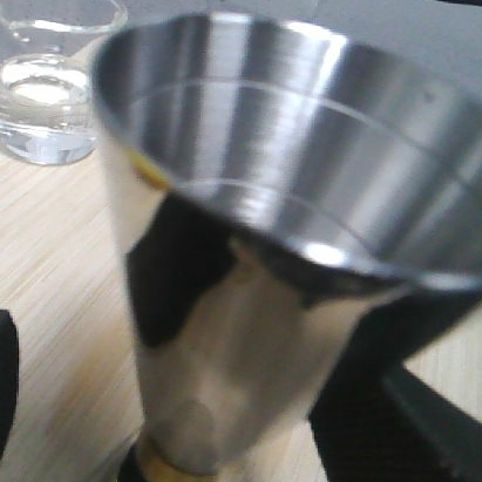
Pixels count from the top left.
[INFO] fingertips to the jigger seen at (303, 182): 4cm
